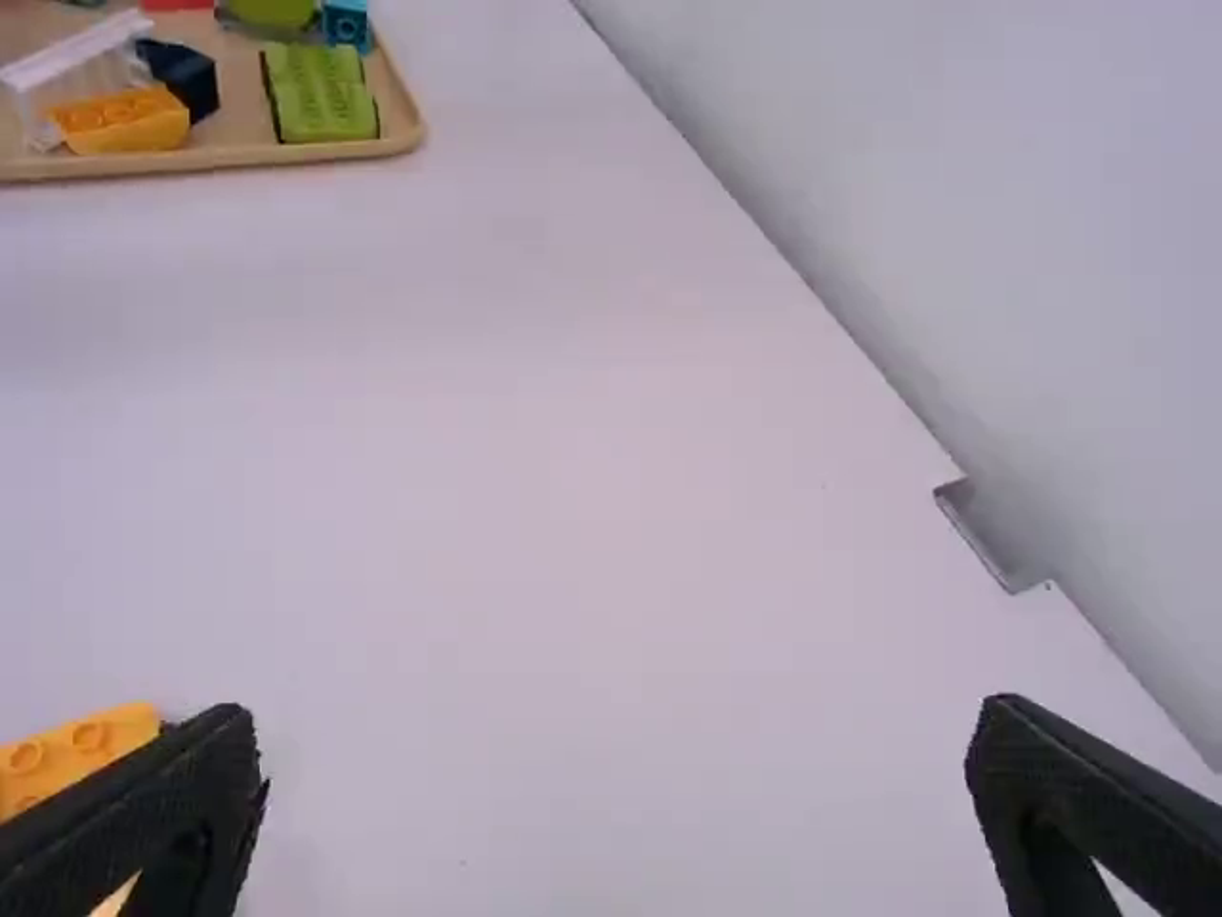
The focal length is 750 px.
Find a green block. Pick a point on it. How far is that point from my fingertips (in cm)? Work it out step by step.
Where the fingertips would meet: at (618, 742), depth ~ 9.5 cm
Green block: at (319, 96), depth ~ 45.8 cm
Forward = object depth - fingertip depth = 45.8 - 9.5 = 36.3 cm
Right of the fingertips ~ -18.2 cm
Down from the fingertips ~ -26.4 cm
Straight-line distance = sqrt(forward**2 + right**2 + down**2) = sqrt(36.3**2 + (-18.2)**2 + (-26.4)**2) = 48.4 cm
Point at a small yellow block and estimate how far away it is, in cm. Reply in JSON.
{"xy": [44, 763], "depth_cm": 22.1}
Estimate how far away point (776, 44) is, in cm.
49.4
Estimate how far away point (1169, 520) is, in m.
0.342
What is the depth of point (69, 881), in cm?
6.3
